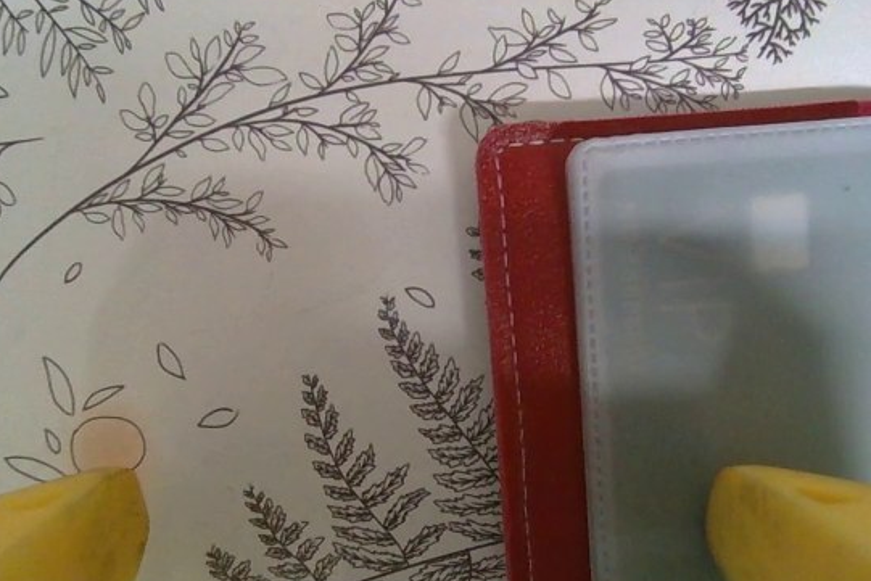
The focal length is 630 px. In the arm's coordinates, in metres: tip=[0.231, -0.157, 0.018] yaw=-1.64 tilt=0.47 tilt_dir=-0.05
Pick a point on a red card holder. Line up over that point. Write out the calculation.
Red card holder: at (520, 161)
Where the gripper would land: (450, 476)
Error right in the picture ≈ 0.012 m
Error up in the picture ≈ 0.049 m
Picture right, in the arm's axes = (cos(yaw), sin(yaw)) = (cos(-1.64), sin(-1.64)) = (-0.069, -0.998)
Picture up, in the arm's axes = (-sin(yaw), cos(yaw)) = (0.998, -0.069)
Move = error right × picture right + error up × picture up = 0.012 × (-0.069, -0.998) + 0.049 × (0.998, -0.069) = (0.048, -0.015) m
New position = tip + move = (0.231, -0.157) + (0.048, -0.015) = (0.279, -0.172) m
Distance to move = √(0.048² + (-0.015)²) = 0.050 m
Lined up already (within 0.02 m)? 0.050 ≥ 0.02, so no
